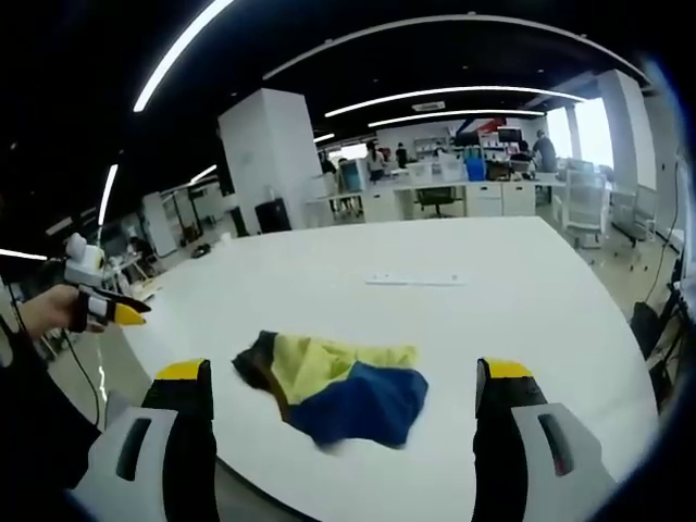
sensor-to-point at <213, 189> distance (cm) = 550
depth to the point at <158, 223> (cm) = 467
the point at <421, 256> depth (from camera) (cm) = 75
depth of the point at <385, 145> (cm) = 639
the point at <504, 282> z-depth (cm) = 49
the point at <504, 282> / the point at <213, 189> distance (cm) = 676
the point at <197, 209> vs the point at <271, 263> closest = point at <271, 263>
